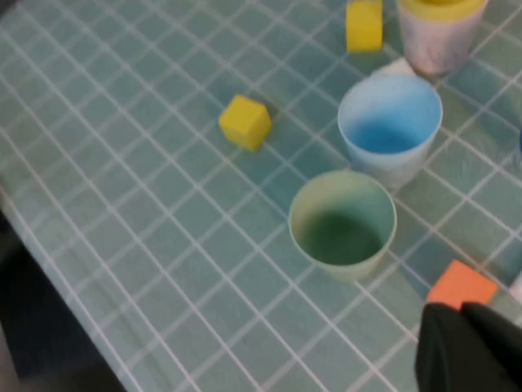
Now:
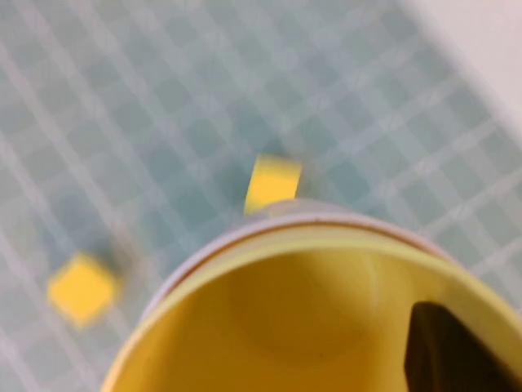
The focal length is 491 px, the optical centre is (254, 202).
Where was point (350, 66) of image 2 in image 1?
out of view
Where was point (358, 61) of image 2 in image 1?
out of view
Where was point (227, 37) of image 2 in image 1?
out of view
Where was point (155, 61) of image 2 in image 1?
out of view
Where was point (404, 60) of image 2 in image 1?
out of view
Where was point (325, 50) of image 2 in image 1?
out of view
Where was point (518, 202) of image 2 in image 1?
out of view
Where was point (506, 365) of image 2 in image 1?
on the gripper
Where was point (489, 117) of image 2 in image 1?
out of view
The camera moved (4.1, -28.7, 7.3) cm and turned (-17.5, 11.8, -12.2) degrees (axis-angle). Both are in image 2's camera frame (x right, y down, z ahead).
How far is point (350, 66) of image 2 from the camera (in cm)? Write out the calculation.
Same point in image 1: out of view, so can't triangulate
Estimated depth ~ 38.0 cm
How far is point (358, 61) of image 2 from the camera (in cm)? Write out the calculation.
Same point in image 1: out of view, so can't triangulate
Estimated depth ~ 38.1 cm
